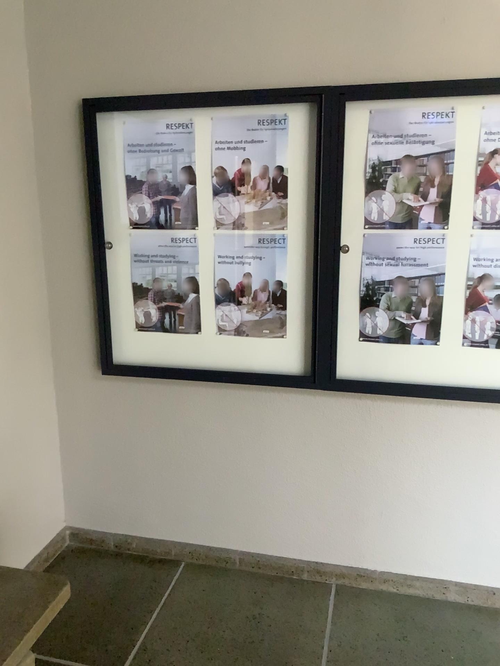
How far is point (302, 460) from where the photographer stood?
7.70 feet

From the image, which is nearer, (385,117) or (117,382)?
(385,117)

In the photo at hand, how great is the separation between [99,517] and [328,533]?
1081mm

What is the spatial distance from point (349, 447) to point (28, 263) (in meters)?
1.51

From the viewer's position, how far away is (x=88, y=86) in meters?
2.21

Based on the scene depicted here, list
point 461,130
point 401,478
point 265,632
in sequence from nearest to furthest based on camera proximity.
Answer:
point 461,130 < point 265,632 < point 401,478

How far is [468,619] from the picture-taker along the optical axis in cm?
218

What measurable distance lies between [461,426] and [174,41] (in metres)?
1.83

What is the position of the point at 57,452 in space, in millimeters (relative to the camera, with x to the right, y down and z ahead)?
(-890, 591, 2596)

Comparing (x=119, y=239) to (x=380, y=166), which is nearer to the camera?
(x=380, y=166)

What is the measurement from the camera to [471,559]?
227 cm

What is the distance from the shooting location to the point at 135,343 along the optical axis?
7.87 feet

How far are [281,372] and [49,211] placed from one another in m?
1.19

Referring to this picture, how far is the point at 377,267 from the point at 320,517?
42.9 inches

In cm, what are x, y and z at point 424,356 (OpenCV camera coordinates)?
(67, 12, 213)

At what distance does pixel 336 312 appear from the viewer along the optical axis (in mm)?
2146

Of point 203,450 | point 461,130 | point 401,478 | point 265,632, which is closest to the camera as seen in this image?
point 461,130

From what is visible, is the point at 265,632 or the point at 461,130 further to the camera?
the point at 265,632

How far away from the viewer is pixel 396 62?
1.94 m

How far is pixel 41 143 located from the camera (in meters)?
2.30

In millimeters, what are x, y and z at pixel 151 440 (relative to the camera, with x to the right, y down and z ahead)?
(-437, 510, 2496)

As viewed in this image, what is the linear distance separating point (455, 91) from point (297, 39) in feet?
1.93

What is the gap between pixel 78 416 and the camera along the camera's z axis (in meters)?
2.57
